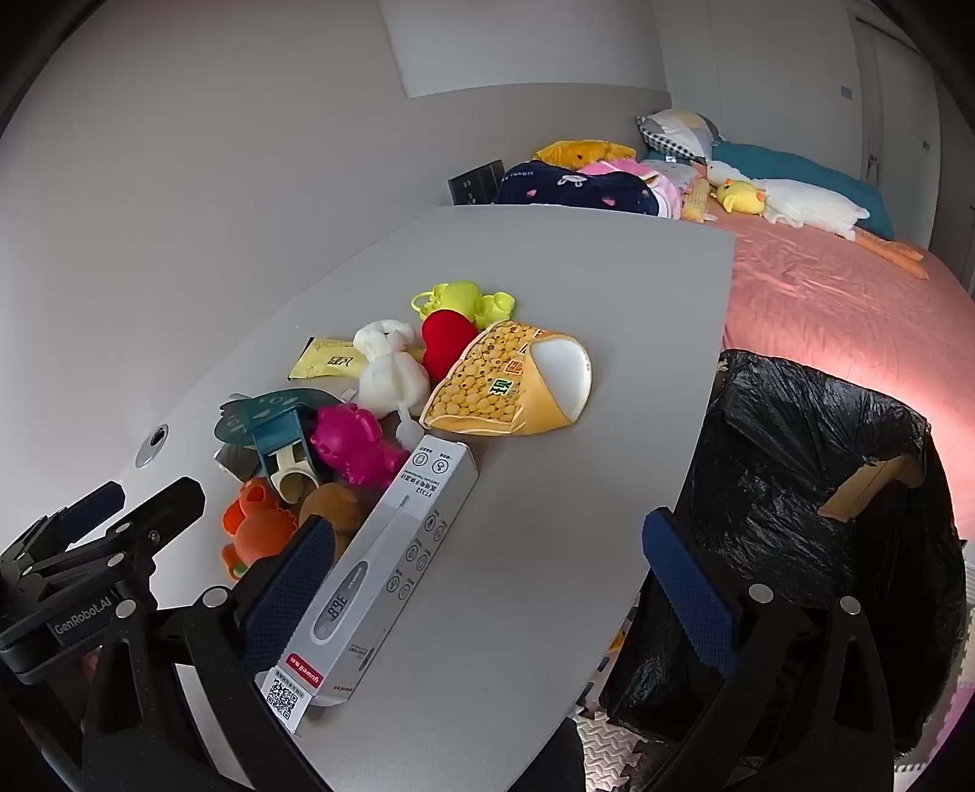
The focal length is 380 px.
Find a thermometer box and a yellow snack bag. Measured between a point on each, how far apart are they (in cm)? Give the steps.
Thermometer box: pixel (340, 633), depth ≈ 12.8 cm
Yellow snack bag: pixel (499, 372), depth ≈ 22.9 cm
Difference in the image plane ≈ 13.6 cm
Depth difference = 22.9 - 12.8 = 10.1 cm
Straight-line distance = √(difference in the image plane² + depth difference²) = √(13.6² + 10.1²) = 16.9 cm
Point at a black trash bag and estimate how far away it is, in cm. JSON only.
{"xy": [787, 430], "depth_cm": 33.4}
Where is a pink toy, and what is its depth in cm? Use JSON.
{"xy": [347, 438], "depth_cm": 19.3}
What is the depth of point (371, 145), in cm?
44.8
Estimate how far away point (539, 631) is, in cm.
14.0
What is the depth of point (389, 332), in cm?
24.0
